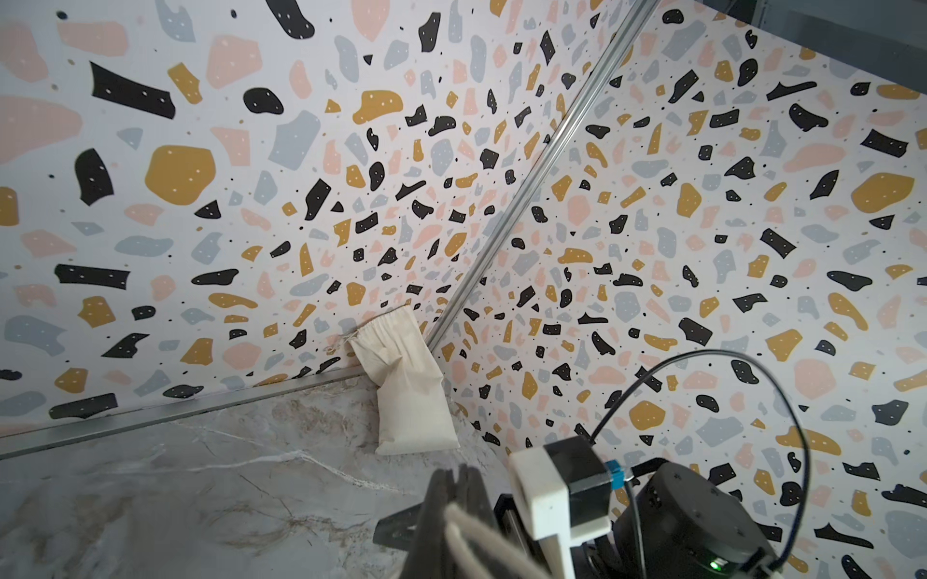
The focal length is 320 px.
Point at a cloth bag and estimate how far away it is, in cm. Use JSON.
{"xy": [416, 427], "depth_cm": 61.6}
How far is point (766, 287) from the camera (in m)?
0.582
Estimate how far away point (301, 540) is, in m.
0.436
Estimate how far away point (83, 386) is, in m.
0.381
